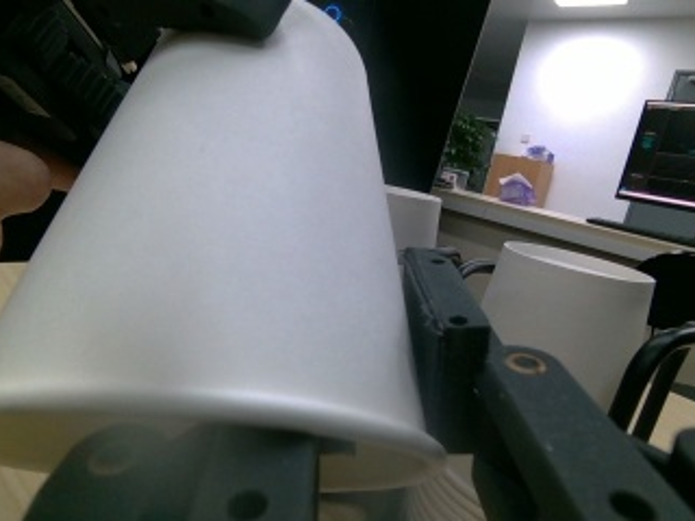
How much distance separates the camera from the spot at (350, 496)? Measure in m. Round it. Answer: 0.2 m.
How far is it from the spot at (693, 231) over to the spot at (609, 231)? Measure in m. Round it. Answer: 0.6 m.
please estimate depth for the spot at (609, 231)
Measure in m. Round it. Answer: 1.5 m.
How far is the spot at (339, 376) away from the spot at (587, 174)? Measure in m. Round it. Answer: 3.3 m.
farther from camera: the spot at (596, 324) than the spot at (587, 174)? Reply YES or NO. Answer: NO.
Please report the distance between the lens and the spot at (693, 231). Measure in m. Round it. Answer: 1.8 m.
